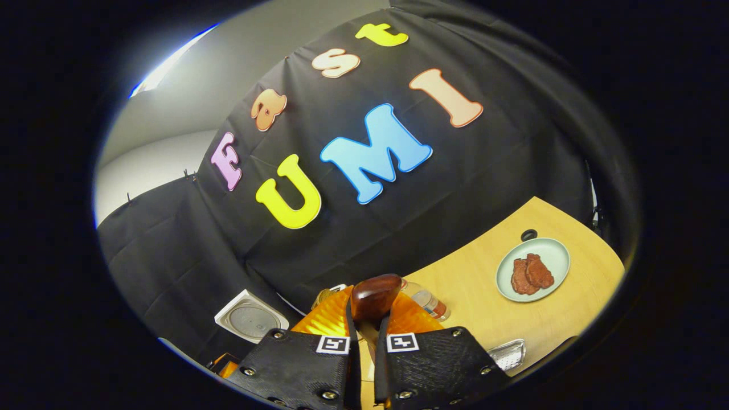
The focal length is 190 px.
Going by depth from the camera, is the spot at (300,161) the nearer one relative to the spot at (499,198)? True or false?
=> False.
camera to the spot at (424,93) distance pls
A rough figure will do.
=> 540 millimetres.
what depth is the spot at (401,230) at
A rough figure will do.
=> 718 millimetres.
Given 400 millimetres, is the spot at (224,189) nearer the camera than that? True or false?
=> False.
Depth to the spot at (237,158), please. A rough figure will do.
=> 804 millimetres.
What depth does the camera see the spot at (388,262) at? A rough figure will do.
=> 777 millimetres.
